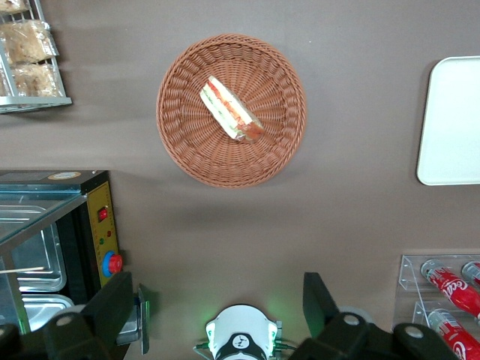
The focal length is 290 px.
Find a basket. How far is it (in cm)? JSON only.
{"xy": [249, 67], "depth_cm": 57.7}
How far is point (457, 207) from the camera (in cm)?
66.6
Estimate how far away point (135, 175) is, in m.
0.661
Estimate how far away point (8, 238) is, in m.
0.376
